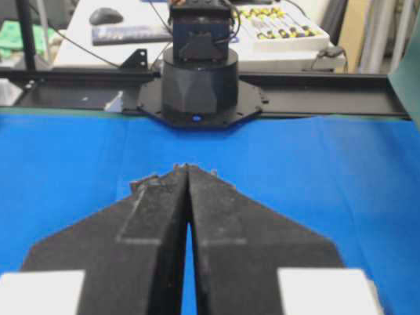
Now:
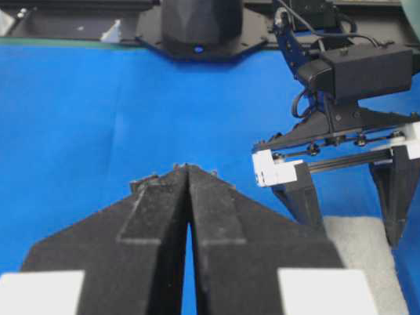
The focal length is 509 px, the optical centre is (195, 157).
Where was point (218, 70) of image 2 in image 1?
[215, 137]
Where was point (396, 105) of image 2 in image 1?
[385, 171]
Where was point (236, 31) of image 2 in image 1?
[232, 101]
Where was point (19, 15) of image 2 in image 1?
[27, 86]
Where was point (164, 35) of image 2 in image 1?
[164, 105]
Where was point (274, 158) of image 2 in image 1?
hidden
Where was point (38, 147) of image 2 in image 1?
[42, 210]
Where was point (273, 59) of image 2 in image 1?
[267, 127]
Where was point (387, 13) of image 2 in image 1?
[374, 85]
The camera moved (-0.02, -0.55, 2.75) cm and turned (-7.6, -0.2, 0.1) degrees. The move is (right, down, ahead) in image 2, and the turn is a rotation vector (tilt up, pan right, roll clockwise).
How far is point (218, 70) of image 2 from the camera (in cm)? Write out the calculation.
Same point in image 1: (215, 137)
Lens distortion: small
Corrected for the turn = (215, 137) rotated by (7.6, 0.2, -0.1) degrees = (217, 69)
Parallax in x = 217 − 218 = -1 px, too small to triangulate
Estimated depth ≈ 72.3 cm
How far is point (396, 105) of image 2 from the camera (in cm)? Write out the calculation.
Same point in image 1: (385, 171)
Lens distortion: small
Corrected for the turn = (385, 171) rotated by (7.6, 0.2, -0.1) degrees = (388, 103)
Parallax in x = 388 − 396 = -8 px, too small to triangulate
Estimated depth ≈ 67.0 cm
